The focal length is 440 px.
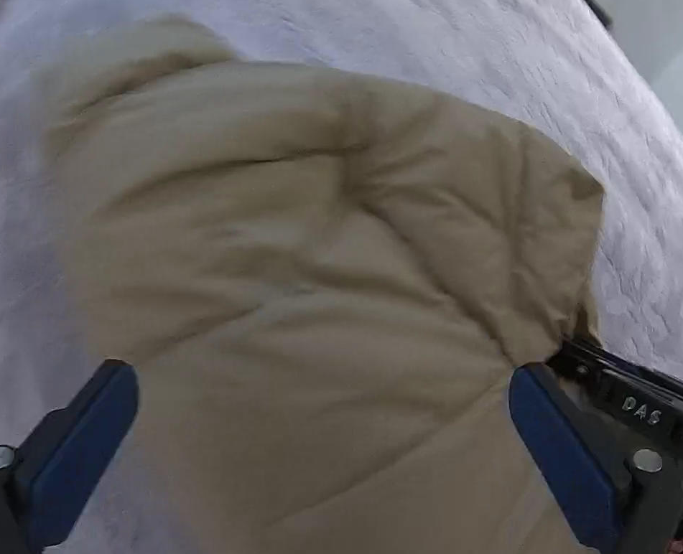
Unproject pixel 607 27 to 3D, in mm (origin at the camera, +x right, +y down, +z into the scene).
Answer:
(816, -717, 992)

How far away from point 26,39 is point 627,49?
1.41 meters

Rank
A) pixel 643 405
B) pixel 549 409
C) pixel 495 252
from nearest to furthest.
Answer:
pixel 549 409 → pixel 643 405 → pixel 495 252

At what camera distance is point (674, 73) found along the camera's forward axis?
885 mm

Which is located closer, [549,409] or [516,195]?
[549,409]

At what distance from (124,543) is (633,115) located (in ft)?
1.97

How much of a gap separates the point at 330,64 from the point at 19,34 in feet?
0.90

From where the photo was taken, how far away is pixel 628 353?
31.5 centimetres

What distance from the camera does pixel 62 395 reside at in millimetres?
218

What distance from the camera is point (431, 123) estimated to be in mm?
241

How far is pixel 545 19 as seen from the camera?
413 mm

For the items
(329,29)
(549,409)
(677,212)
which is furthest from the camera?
(677,212)

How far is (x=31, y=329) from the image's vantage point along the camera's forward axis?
222mm

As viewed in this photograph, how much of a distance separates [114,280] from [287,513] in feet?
0.46

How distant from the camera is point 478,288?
248 mm

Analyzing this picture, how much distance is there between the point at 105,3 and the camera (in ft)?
0.93

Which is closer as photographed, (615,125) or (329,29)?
(329,29)

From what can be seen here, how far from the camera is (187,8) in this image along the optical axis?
300mm

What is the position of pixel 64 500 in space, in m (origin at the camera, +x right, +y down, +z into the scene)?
(-0.055, 0.047, 0.068)

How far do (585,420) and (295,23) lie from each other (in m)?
0.35

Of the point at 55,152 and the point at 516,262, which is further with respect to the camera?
the point at 516,262

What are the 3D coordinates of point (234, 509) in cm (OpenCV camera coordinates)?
(-5.1, 11.6, 19.2)

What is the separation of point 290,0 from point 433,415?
34.4 centimetres
